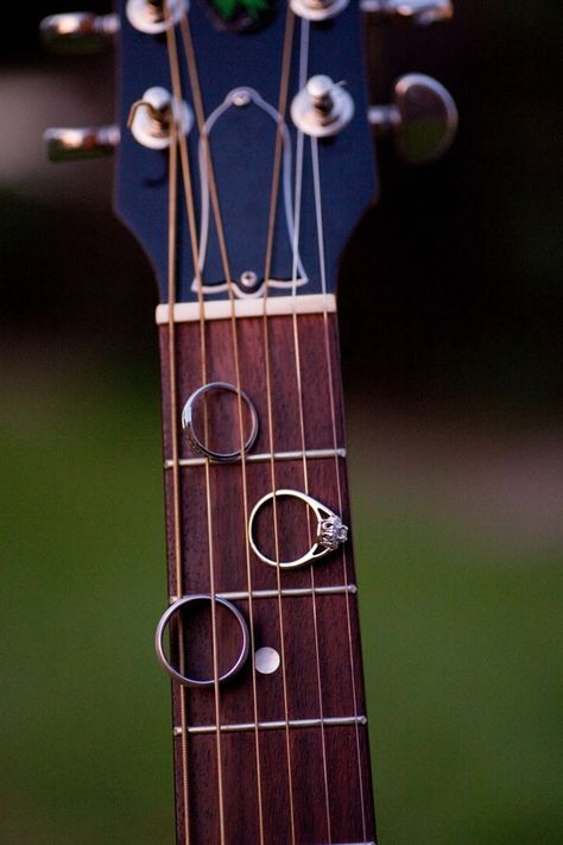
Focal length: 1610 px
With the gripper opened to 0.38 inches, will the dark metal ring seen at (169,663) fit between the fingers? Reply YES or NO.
NO
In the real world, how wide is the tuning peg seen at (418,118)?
0.8 inches
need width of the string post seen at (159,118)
0.6 inches
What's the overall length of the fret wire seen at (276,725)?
1.8 inches
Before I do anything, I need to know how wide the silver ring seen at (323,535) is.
0.7 inches
